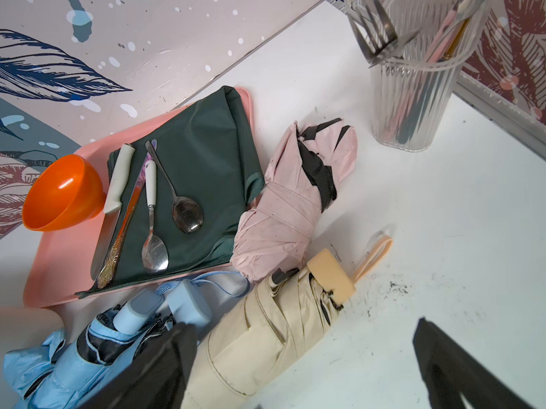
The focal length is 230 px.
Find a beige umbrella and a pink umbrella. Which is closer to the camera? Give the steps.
Beige umbrella: at (286, 314), depth ≈ 19.0 cm
Pink umbrella: at (313, 158), depth ≈ 22.7 cm
Depths: 19.0 < 22.7
Closer to the camera: beige umbrella
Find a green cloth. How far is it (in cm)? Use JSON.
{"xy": [206, 149], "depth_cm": 33.7}
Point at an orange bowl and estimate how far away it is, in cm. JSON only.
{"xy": [59, 198], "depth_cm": 35.8}
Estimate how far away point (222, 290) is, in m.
0.271
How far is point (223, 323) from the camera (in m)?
0.199
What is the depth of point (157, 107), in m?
0.455
